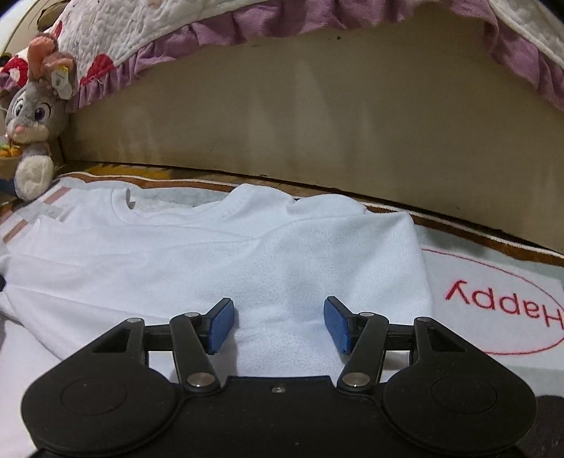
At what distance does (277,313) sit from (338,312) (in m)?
0.049

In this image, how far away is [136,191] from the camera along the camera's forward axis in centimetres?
36.0

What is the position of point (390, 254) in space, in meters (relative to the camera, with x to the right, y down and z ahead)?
(0.079, 0.006, 0.170)

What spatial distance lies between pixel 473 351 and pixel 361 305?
96 mm

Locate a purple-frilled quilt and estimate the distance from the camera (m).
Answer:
(246,21), 0.201 m

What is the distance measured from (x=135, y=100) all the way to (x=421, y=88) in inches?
16.85

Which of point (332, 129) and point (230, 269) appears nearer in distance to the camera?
point (230, 269)

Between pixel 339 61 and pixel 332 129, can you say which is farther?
pixel 332 129

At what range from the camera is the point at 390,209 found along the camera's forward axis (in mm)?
263

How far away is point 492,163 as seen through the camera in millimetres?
186

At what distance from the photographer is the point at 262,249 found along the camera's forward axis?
0.184 meters

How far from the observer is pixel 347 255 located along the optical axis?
0.573 feet

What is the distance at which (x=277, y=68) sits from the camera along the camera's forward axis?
0.239 meters

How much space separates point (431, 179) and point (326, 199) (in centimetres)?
12.1

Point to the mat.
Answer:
(494,299)

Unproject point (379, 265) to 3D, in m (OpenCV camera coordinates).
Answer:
(0.069, 0.013, 0.169)

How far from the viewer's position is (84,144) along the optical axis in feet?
1.739

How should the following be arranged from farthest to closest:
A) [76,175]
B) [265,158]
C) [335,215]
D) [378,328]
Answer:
[76,175] → [265,158] → [335,215] → [378,328]

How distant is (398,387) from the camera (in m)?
0.051

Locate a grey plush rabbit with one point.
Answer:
[31,134]
